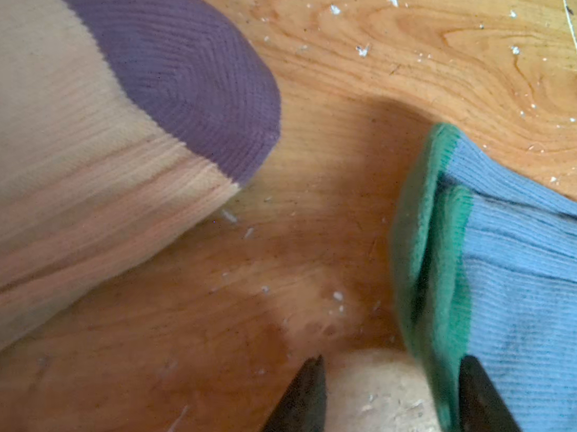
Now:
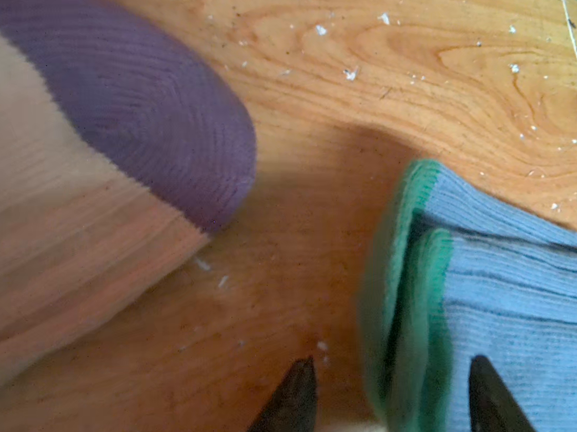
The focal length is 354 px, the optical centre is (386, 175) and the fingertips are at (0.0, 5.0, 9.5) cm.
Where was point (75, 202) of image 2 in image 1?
[121, 152]
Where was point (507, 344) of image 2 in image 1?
[520, 297]
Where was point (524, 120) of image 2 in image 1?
[524, 98]
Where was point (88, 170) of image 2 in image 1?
[132, 124]
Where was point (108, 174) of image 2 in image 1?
[149, 129]
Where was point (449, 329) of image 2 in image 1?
[468, 279]
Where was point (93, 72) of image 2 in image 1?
[139, 36]
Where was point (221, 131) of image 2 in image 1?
[251, 90]
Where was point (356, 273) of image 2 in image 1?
[371, 230]
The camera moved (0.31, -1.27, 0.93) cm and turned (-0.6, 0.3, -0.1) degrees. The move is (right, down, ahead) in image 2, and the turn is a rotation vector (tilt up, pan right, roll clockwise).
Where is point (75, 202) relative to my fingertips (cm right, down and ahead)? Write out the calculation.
In image 1: (121, 152)
Lens distortion: small
Without the rotation = (121, 152) rotated by (0.6, -0.3, 0.1) degrees = (118, 148)
Shift in y = 148 - 202 = -54 px
Pixels from centre = 148 - 175 = -27 px
Depth = (focal length * move down - pixels from centre * move ahead) / shift = (354 * (-1.27) - (-27) * 0.93) / (-54) = (-449.58 - (-25.11)) / (-54) = -424.47 / (-54) = 7.9 cm
Right of the camera = (x - centre x) * depth / focal length = (75 - 386) * 7.9 / 354 = -6.9 cm
Down from the camera = (y - centre y) * depth / focal length = (202 - 175) * 7.9 / 354 = 0.6 cm
From the fingertips = (right, down, depth) - fingertips = (-6.9, 0.6, 7.9) - (0.0, 5.0, 9.5) = (-6.9, -4.4, -1.6) cm
If I closed now, would that point be between the fingertips? no
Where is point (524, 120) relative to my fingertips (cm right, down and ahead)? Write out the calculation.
In image 1: (524, 98)
Lens distortion: small
Without the rotation = (524, 98) rotated by (0.6, -0.3, 0.1) degrees = (522, 95)
Shift in y = 95 - 120 = -25 px
Pixels from centre = 95 - 175 = -80 px
Depth = (focal length * move down - pixels from centre * move ahead) / shift = (354 * (-1.27) - (-80) * 0.93) / (-25) = (-449.58 - (-74.4)) / (-25) = -375.18 / (-25) = 15.0 cm
Right of the camera = (x - centre x) * depth / focal length = (524 - 386) * 15.0 / 354 = 5.8 cm
Down from the camera = (y - centre y) * depth / focal length = (120 - 175) * 15.0 / 354 = -2.3 cm
From the fingertips = (right, down, depth) - fingertips = (5.8, -2.3, 15.0) - (0.0, 5.0, 9.5) = (5.8, -7.3, 5.5) cm
If I closed now, would that point be between the fingertips? no
